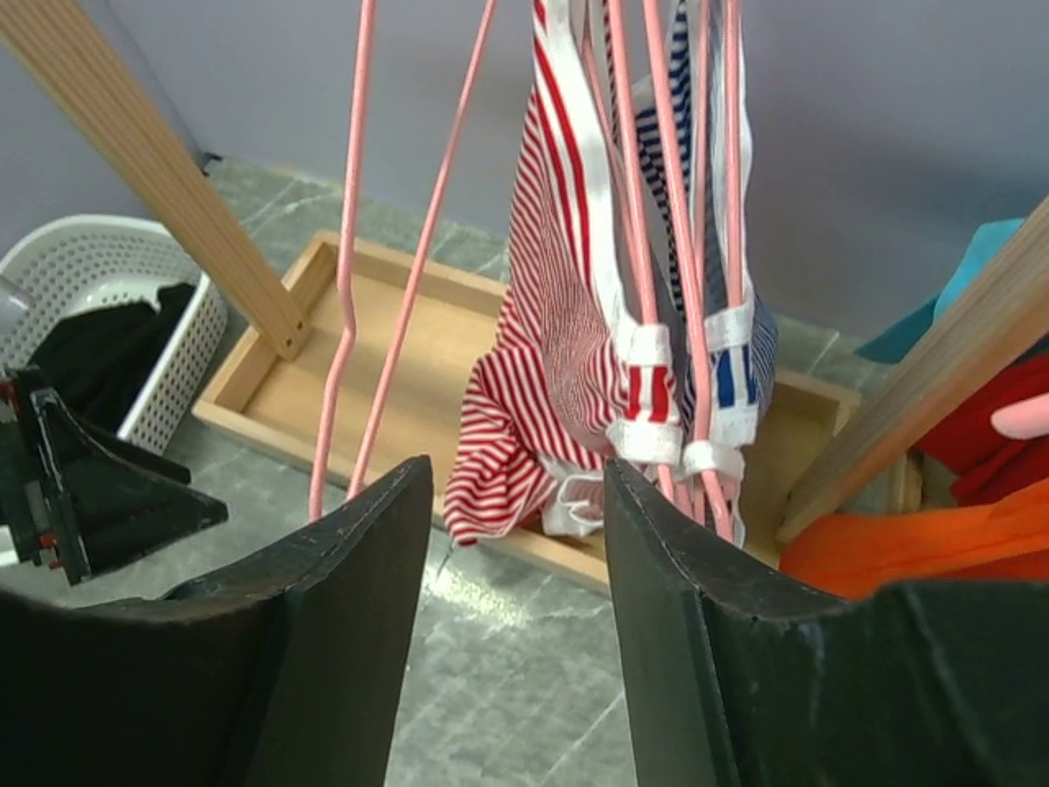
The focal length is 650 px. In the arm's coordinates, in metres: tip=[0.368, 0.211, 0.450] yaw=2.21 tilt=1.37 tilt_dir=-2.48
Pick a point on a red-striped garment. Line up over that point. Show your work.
Red-striped garment: pixel (569, 392)
Spot straight below the gripper: (579, 662)
Gap right in the picture ≈ 0.006 m
Gap up in the picture ≈ 0.115 m
Picture right, in the arm's axes = (cos(yaw), sin(yaw)) = (cos(2.21), sin(2.21)) = (-0.597, 0.803)
Picture up, in the arm's axes = (-sin(yaw), cos(yaw)) = (-0.803, -0.597)
Move = gap right * picture right + gap up * picture up = 0.006 * (-0.597, 0.803) + 0.115 * (-0.803, -0.597) = (-0.096, -0.064) m
Goal = tip + move = (0.368, 0.211) + (-0.096, -0.064) = (0.272, 0.147) m
Distance to move = sqrt((-0.096)^2 + (-0.064)^2) = 0.115 m
Lined up already (within 0.02 m)? 0.115 >= 0.02, so no
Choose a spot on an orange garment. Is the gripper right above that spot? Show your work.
Orange garment: pixel (846, 556)
Spot straight below the gripper: (579, 662)
Gap right in the picture ≈ 0.141 m
Gap up in the picture ≈ 0.024 m
Picture right, in the arm's axes = (cos(yaw), sin(yaw)) = (cos(2.21), sin(2.21)) = (-0.597, 0.803)
Picture up, in the arm's axes = (-sin(yaw), cos(yaw)) = (-0.803, -0.597)
Move = gap right * picture right + gap up * picture up = 0.141 * (-0.597, 0.803) + 0.024 * (-0.803, -0.597) = (-0.103, 0.099) m
Goal = tip + move = (0.368, 0.211) + (-0.103, 0.099) = (0.265, 0.310) m
Distance to move = sqrt((-0.103)^2 + 0.099^2) = 0.143 m
Lined up (within 0.02 m)? 0.143 >= 0.02, so no
